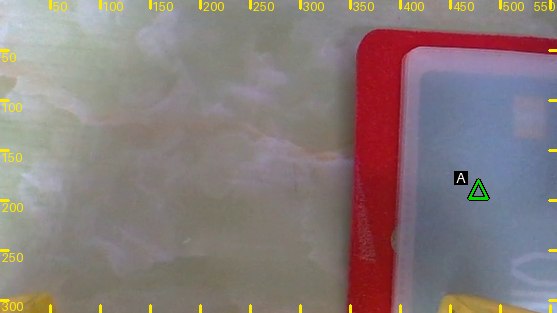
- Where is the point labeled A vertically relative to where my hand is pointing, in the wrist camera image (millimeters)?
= up by 20
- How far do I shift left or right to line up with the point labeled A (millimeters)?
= right by 60
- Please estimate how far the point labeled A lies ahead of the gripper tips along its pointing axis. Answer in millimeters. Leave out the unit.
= 16
